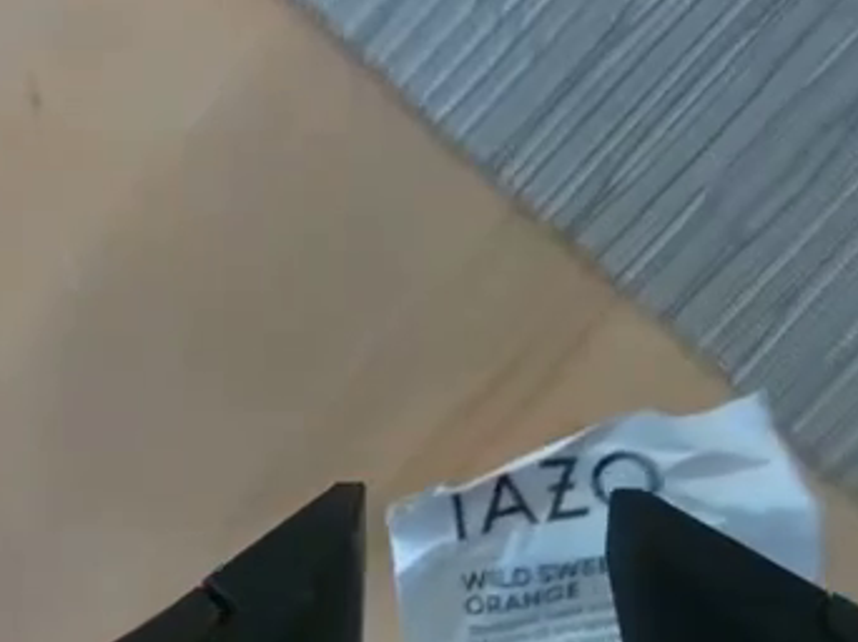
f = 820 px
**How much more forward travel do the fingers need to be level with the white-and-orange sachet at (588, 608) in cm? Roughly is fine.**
approximately 1 centimetre

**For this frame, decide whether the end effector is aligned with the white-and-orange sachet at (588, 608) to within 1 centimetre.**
no

